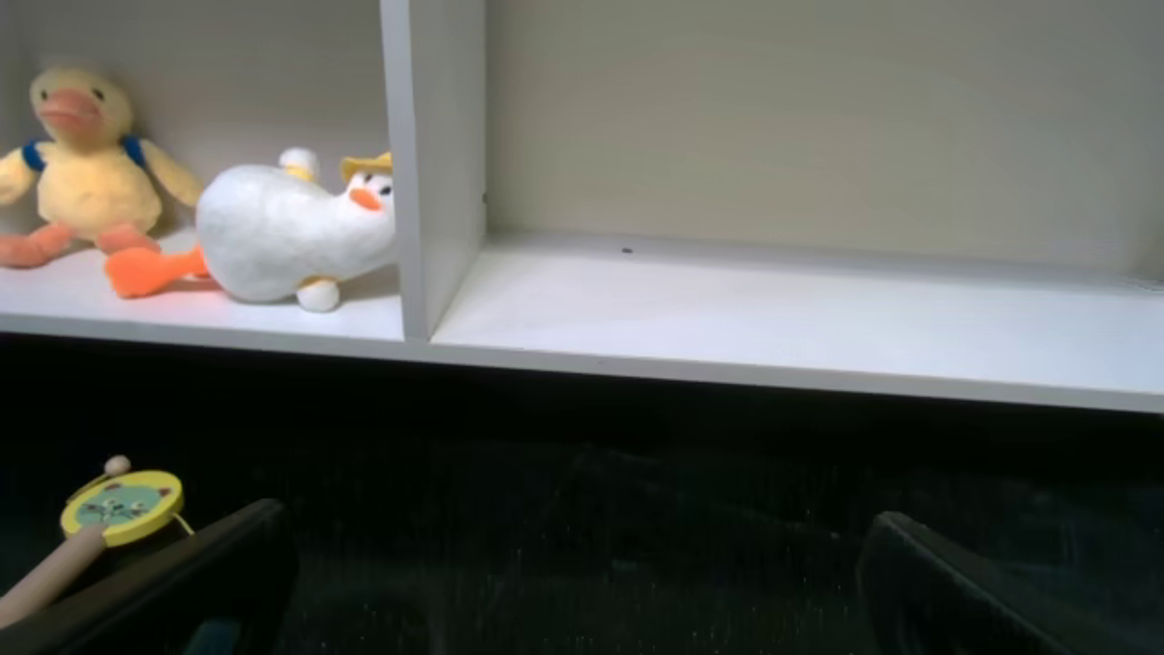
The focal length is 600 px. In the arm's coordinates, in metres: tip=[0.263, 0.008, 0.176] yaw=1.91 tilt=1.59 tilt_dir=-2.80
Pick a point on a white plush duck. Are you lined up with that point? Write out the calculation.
White plush duck: pixel (293, 239)
Where the gripper would land if lowered vertically: below the picture
Offset right in the picture ~ -0.155 m
Offset up in the picture ~ 0.225 m
Picture right, in the arm's axes = (cos(yaw), sin(yaw)) = (cos(1.91), sin(1.91)) = (-0.333, 0.943)
Picture up, in the arm's axes = (-sin(yaw), cos(yaw)) = (-0.943, -0.333)
Move = offset right * picture right + offset up * picture up = -0.155 * (-0.333, 0.943) + 0.225 * (-0.943, -0.333) = (-0.161, -0.221) m
New position = tip + move = (0.263, 0.008) + (-0.161, -0.221) = (0.102, -0.213) m
Distance to move = sqrt((-0.161)**2 + (-0.221)**2) = 0.273 m
Lined up (within 0.02 m)? 0.273 >= 0.02, so no
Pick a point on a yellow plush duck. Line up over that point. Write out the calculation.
Yellow plush duck: pixel (99, 201)
Where the gripper would land if lowered vertically: below the picture
Offset right in the picture ~ -0.313 m
Offset up in the picture ~ 0.295 m
Picture right, in the arm's axes = (cos(yaw), sin(yaw)) = (cos(1.91), sin(1.91)) = (-0.333, 0.943)
Picture up, in the arm's axes = (-sin(yaw), cos(yaw)) = (-0.943, -0.333)
Move = offset right * picture right + offset up * picture up = -0.313 * (-0.333, 0.943) + 0.295 * (-0.943, -0.333) = (-0.174, -0.393) m
New position = tip + move = (0.263, 0.008) + (-0.174, -0.393) = (0.089, -0.385) m
Distance to move = sqrt((-0.174)**2 + (-0.393)**2) = 0.430 m
Lined up before the move (within 0.02 m)? 0.430 >= 0.02, so no
